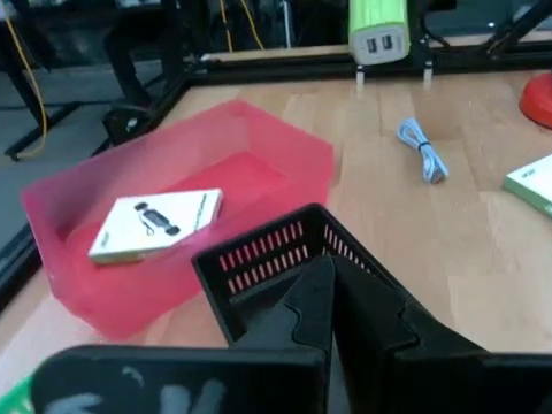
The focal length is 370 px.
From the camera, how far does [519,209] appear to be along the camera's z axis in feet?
1.133

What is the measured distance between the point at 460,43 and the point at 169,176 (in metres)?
0.563

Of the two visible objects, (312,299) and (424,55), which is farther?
(424,55)

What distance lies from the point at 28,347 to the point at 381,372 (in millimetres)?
337

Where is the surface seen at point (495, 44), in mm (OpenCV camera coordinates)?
(344, -255, 570)

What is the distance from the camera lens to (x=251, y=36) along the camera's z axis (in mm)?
2579

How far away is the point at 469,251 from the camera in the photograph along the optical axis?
316 mm

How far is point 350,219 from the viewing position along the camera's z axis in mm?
366

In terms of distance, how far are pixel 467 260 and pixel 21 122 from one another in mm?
3467

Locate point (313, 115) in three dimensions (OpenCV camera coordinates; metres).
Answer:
(0.055, -0.134, 0.547)

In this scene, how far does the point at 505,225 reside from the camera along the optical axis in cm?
33.2

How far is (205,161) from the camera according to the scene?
0.473 metres

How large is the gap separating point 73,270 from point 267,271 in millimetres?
186

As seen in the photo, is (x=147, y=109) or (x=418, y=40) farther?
(x=418, y=40)

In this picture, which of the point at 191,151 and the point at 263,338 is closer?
the point at 263,338

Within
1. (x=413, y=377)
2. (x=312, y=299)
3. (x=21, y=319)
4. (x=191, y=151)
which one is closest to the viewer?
(x=413, y=377)

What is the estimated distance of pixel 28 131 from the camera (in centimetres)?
277.6

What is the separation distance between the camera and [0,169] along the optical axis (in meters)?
2.428

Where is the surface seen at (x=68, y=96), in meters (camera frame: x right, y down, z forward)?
(-1.755, -0.938, 3.191)

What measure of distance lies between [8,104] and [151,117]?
11.554ft

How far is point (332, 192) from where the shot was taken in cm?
40.2

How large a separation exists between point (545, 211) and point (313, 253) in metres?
0.221

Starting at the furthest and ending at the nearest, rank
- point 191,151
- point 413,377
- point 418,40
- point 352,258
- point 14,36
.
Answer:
point 14,36 > point 418,40 > point 191,151 > point 352,258 > point 413,377
